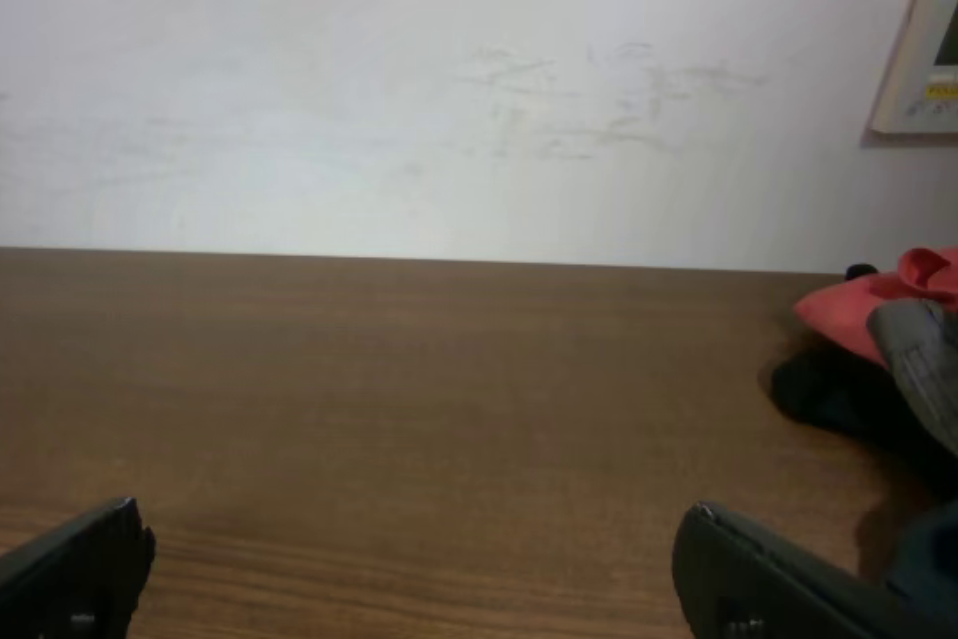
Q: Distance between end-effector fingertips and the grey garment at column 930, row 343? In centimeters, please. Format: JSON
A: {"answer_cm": 40.4}
